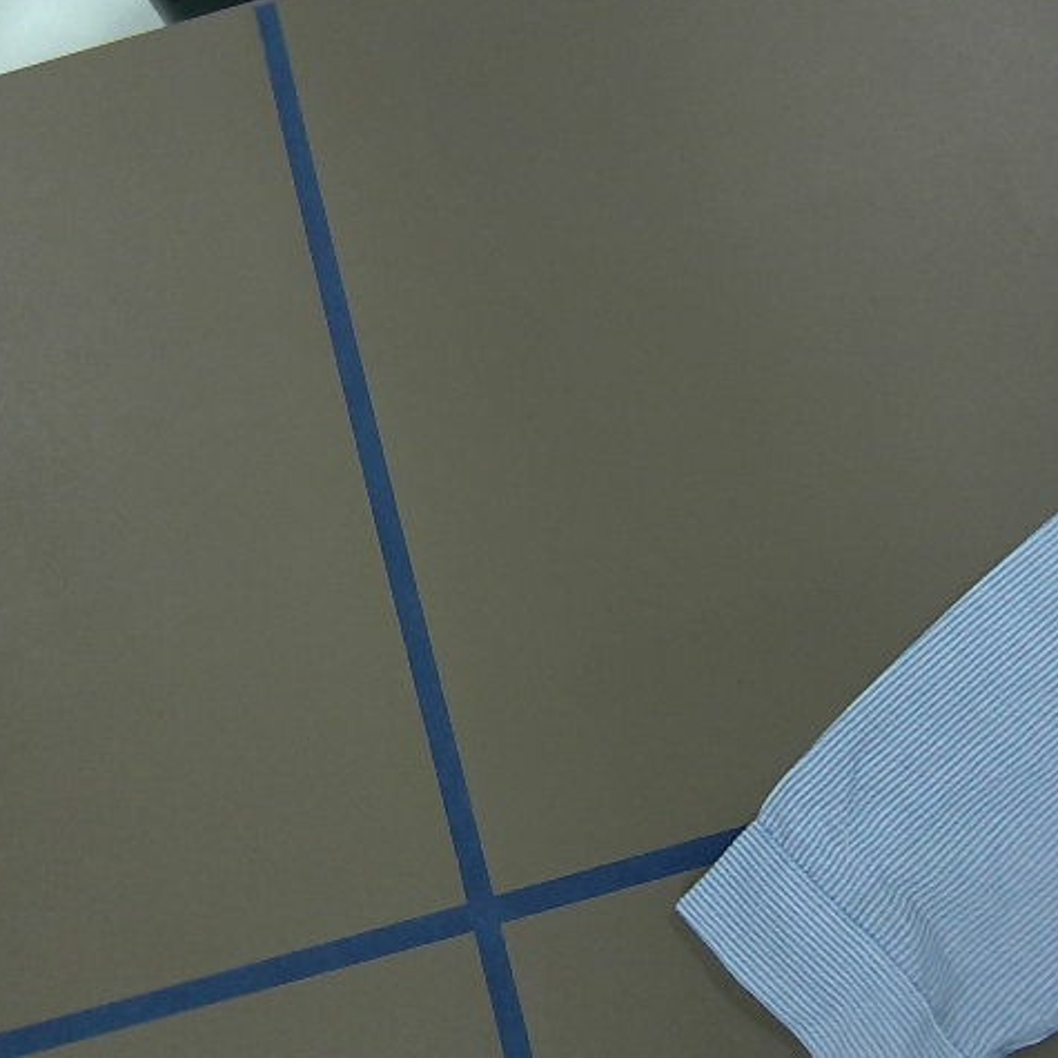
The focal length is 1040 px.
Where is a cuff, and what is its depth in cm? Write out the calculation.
Location: (796, 952)
Opposite edges: (779, 1017), (865, 933)
Span in the image = √((865 - 779)² + (1017 - 933)²) = 120 px
True span ≈ 4.2 cm
Distance from the camera = focal length × true span / span in the image = 1040 × 4.2 / 120 = 36.4 cm
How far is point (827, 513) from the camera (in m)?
0.402
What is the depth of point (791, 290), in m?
0.421
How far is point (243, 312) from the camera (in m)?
0.433
